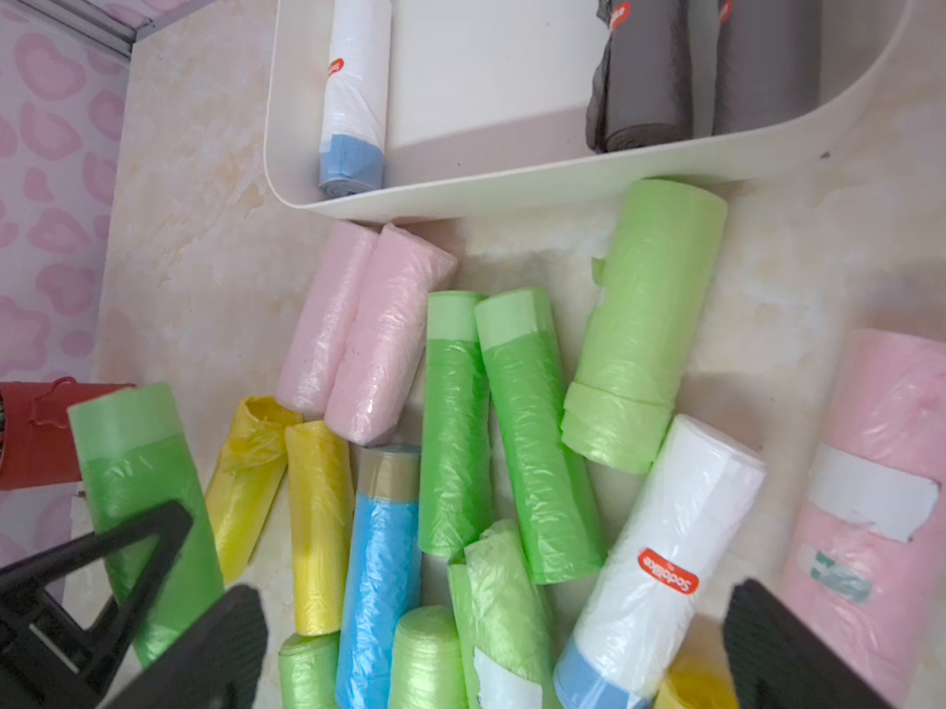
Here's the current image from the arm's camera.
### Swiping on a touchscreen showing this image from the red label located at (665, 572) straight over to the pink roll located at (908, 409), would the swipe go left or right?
right

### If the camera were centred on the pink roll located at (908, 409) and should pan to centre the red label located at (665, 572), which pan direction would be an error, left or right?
right

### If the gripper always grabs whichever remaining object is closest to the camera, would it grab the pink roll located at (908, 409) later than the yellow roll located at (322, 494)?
no

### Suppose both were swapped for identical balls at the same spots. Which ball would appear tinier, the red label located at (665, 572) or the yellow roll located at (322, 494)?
the yellow roll

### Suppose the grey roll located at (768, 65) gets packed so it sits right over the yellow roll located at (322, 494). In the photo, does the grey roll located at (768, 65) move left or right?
left

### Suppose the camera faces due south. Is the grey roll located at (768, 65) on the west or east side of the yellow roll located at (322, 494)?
west

